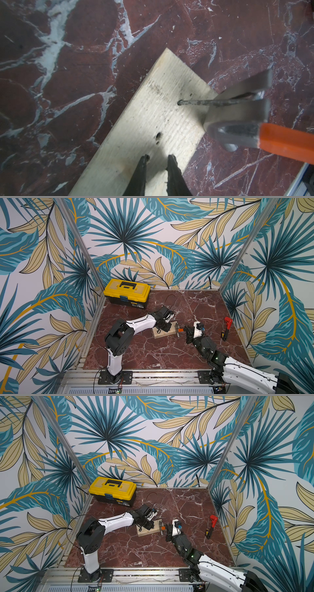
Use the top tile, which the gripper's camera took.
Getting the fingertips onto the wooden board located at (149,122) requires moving 7 millimeters to the left, 25 millimeters up and 16 millimeters forward.
